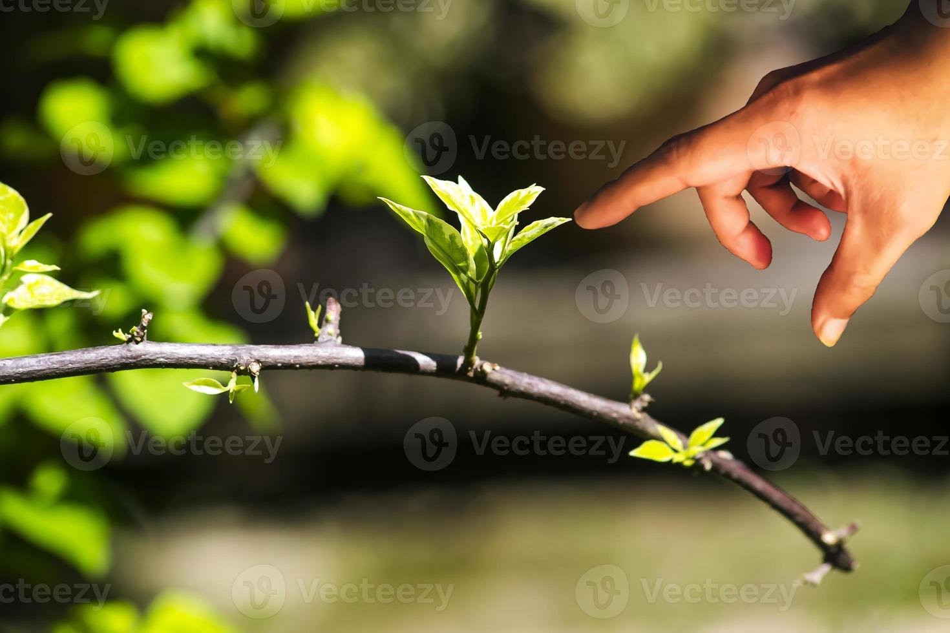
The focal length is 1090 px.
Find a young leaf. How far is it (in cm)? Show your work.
Position in the image: (450, 252)
Opposite edges: (426, 214), (473, 300)
Span in the image = sqrt((473 - 426)**2 + (300 - 214)**2) = 98 px
Real span ~ 3.7 cm
Depth = focal length * real span / span in the image = 1090 * 3.7 / 98 = 41.2 cm
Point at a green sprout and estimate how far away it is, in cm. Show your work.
Position in the image: (476, 242)
Opposite edges: (461, 177), (474, 363)
Span in the image = sqrt((474 - 461)**2 + (363 - 177)**2) = 186 px
Real span ~ 7.0 cm
Depth = focal length * real span / span in the image = 1090 * 7.0 / 186 = 41.0 cm
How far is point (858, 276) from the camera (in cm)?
47.0
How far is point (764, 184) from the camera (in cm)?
50.4
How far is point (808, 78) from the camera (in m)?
0.455
